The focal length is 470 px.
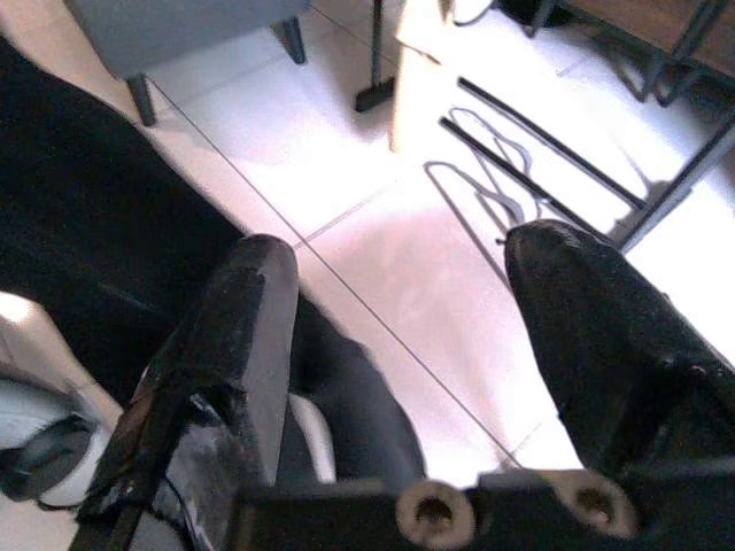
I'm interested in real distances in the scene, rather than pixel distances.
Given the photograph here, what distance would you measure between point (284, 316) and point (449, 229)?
2.956 ft

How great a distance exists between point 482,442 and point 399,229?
0.44 meters

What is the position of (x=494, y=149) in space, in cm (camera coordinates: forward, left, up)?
(104.3, -28.8, 27.2)

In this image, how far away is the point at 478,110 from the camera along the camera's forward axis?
111.8 centimetres

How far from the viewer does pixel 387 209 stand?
3.233ft

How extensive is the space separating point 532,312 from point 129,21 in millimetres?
985

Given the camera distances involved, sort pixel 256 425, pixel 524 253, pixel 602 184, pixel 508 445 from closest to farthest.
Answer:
pixel 256 425 < pixel 524 253 < pixel 508 445 < pixel 602 184

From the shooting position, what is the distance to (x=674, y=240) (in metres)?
0.93

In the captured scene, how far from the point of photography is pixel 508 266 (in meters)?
0.10

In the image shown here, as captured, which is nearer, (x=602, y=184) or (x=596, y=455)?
(x=596, y=455)

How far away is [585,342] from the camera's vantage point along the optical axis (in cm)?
6.7

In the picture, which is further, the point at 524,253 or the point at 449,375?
the point at 449,375

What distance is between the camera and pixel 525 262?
8.9cm

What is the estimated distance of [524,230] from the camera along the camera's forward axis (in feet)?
0.32

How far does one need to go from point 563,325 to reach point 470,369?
2.520 feet

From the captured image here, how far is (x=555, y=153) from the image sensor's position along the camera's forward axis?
103.2 centimetres

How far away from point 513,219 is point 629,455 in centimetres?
92.0

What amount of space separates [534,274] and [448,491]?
1.73 inches

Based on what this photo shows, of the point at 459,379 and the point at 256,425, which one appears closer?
the point at 256,425

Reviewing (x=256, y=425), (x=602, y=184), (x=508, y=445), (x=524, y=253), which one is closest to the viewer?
(x=256, y=425)

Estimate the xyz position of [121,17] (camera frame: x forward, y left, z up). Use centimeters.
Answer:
(81.8, 44.1, 45.1)

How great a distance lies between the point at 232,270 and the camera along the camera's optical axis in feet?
0.25

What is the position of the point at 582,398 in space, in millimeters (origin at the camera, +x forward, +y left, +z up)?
(68, -32, -19)
